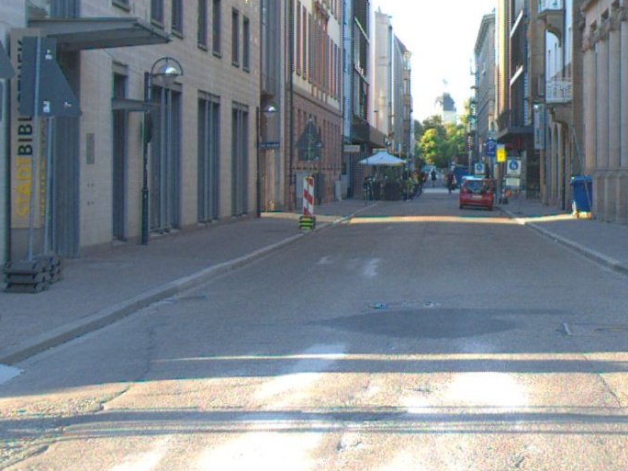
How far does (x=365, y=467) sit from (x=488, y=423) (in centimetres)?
151

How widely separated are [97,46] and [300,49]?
3921 centimetres

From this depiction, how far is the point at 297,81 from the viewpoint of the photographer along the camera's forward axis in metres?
62.9

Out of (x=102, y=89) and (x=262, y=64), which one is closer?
(x=102, y=89)

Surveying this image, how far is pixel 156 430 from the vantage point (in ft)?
28.2

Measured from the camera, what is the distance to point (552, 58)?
2704 inches

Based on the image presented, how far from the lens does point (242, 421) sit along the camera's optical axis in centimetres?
885

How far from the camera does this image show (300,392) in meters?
9.96

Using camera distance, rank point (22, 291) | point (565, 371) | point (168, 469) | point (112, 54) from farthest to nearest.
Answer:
1. point (112, 54)
2. point (22, 291)
3. point (565, 371)
4. point (168, 469)

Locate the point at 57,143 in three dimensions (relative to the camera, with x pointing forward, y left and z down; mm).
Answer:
(25119, 4193, -1461)

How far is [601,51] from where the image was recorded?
47.6 m

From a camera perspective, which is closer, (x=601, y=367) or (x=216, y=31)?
(x=601, y=367)

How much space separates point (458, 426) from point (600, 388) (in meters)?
1.70

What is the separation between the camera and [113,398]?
1002 cm

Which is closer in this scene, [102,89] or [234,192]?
[102,89]

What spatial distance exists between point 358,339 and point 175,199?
74.7ft

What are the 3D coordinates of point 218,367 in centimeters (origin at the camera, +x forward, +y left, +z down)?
(1136, 70, 94)

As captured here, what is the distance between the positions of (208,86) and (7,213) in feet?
58.9

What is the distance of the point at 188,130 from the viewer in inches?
1426

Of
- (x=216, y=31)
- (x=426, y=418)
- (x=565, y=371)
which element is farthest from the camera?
(x=216, y=31)

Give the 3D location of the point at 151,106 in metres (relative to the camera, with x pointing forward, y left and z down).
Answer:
(29.67, 3.16, -2.41)

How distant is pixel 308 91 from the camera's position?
2624 inches

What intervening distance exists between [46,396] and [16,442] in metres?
1.93
